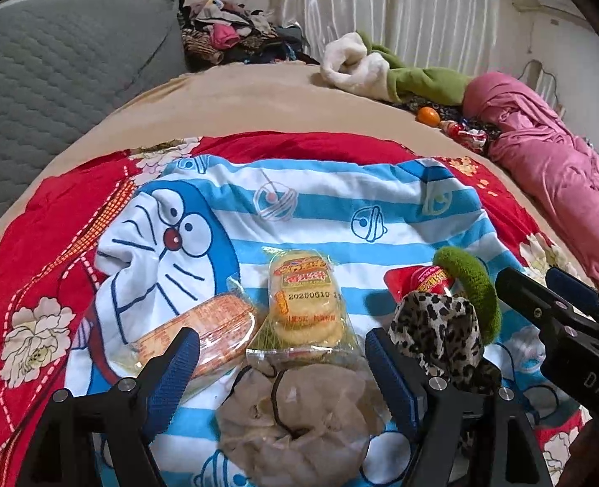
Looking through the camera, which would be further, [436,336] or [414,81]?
[414,81]

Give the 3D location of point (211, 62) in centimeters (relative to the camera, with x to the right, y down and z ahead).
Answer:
(-47.6, -104.4, 114.8)

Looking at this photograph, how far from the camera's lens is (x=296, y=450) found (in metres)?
0.083

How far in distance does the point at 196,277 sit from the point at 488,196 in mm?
370

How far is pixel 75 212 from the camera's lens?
0.221 metres

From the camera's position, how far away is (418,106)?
2.048ft

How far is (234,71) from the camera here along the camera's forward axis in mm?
944

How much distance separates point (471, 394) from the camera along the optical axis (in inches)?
2.41

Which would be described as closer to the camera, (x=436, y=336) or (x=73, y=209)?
(x=436, y=336)

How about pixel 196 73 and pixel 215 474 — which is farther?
pixel 196 73

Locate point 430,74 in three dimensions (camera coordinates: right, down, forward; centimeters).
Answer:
(37.9, -49.0, 55.4)

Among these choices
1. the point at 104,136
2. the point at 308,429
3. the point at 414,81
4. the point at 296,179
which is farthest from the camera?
the point at 414,81

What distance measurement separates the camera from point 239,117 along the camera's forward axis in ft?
1.464

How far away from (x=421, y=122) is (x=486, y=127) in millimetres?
189

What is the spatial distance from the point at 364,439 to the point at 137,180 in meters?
0.320

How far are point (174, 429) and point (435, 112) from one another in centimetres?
81.5

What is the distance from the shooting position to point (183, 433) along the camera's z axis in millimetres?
105

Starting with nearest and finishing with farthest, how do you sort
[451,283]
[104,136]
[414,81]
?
[451,283]
[104,136]
[414,81]

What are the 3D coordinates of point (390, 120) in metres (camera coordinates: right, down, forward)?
(0.221, -0.297, 0.547)

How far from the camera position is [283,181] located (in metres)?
0.209

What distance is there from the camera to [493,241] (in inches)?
6.86

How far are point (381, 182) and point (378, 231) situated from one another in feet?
0.148

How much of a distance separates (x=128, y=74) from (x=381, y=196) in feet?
3.336
